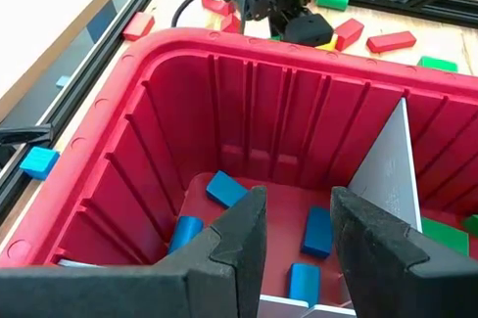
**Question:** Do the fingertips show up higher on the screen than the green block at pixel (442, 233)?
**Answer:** Yes.

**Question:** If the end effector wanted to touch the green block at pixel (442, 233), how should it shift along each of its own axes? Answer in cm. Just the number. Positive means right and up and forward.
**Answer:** 18.8, -16.5, 21.1

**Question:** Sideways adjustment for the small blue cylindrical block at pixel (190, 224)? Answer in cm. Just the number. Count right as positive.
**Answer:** -9.6

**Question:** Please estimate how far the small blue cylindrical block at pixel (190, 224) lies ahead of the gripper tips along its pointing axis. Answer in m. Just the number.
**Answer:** 0.193

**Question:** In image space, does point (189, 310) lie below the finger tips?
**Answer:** Yes.

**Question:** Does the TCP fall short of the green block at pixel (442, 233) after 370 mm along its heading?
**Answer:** No.

